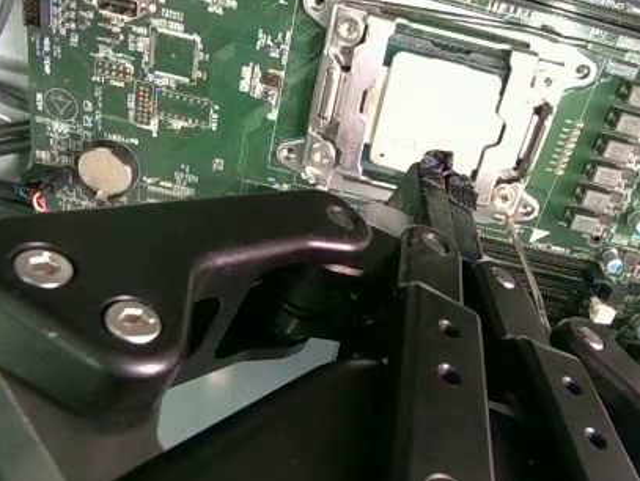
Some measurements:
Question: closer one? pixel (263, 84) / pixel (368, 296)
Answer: Between pixel (368, 296) and pixel (263, 84), the nearer to the camera turns out to be pixel (368, 296).

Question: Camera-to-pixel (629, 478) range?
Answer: The depth of pixel (629, 478) is 7.6 cm.

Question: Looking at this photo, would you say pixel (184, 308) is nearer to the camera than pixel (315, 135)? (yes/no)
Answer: Yes.

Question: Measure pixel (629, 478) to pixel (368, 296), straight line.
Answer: Going straight from pixel (629, 478) to pixel (368, 296) covers 5.3 cm.

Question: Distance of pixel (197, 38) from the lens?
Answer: Seen from the camera, pixel (197, 38) lies at a depth of 21.9 cm.

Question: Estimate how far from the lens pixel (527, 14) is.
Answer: The z-distance from the camera to pixel (527, 14) is 20.0 cm.

